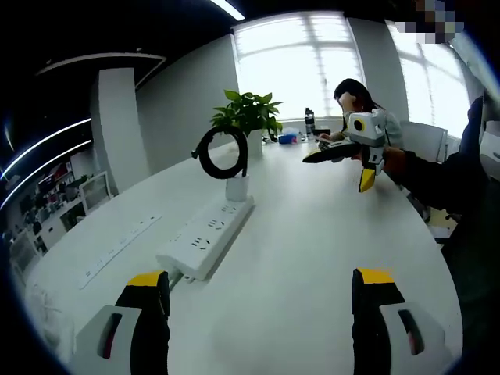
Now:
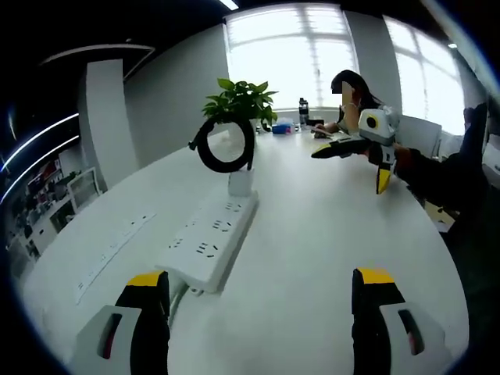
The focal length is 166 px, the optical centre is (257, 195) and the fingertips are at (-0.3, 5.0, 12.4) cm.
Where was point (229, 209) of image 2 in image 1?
[225, 211]
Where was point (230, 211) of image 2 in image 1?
[226, 212]
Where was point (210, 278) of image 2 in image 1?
[201, 266]
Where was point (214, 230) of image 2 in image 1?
[209, 228]
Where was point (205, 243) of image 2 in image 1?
[199, 238]
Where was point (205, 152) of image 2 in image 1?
[206, 161]
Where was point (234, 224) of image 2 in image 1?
[227, 224]
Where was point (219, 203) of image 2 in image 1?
[217, 206]
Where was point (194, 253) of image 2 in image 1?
[189, 246]
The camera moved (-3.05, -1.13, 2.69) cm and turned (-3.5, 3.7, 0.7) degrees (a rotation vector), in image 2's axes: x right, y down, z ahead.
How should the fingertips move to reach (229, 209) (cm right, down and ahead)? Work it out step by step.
Match in image 1: (225, 211)
Lens distortion: small
With the camera's turn undone = (225, 211) rotated by (3.5, -3.7, -0.7) degrees = (214, 201)
Shift in x = 214 − 229 = -15 px
Pixels from centre = 214 − 257 = -43 px
Depth = (focal length × move right − pixels from centre × move ahead) / shift = (166 × (-3.05) − (-43) × 2.69) / (-15) = (-506.3 − (-115.67)) / (-15) = -390.63 / (-15) = 26.0 cm
Right of the camera = (x − centre x) × depth / focal length = (229 − 257) × 26.0 / 166 = -4.4 cm
Down from the camera = (y − centre y) × depth / focal length = (209 − 195) × 26.0 / 166 = 2.2 cm
From the fingertips = (right, down, depth) − fingertips = (-4.4, 2.2, 26.0) − (-0.3, 5.0, 12.4) = (-4.1, -2.8, 13.6) cm
Between the fingers? no
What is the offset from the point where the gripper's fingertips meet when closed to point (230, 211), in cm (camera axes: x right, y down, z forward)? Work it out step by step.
Match in image 1: (226, 212)
Lens distortion: small
With the camera's turn undone = (226, 212) rotated by (3.5, -3.7, -0.7) degrees = (215, 202)
Shift in x = 215 − 230 = -15 px
Pixels from centre = 215 − 257 = -42 px
Depth = (focal length × move right − pixels from centre × move ahead) / shift = (166 × (-3.05) − (-42) × 2.69) / (-15) = (-506.3 − (-112.98)) / (-15) = -393.32 / (-15) = 26.2 cm
Right of the camera = (x − centre x) × depth / focal length = (230 − 257) × 26.2 / 166 = -4.3 cm
Down from the camera = (y − centre y) × depth / focal length = (211 − 195) × 26.2 / 166 = 2.5 cm
From the fingertips = (right, down, depth) − fingertips = (-4.3, 2.5, 26.2) − (-0.3, 5.0, 12.4) = (-4.0, -2.5, 13.8) cm
Between the fingers? no
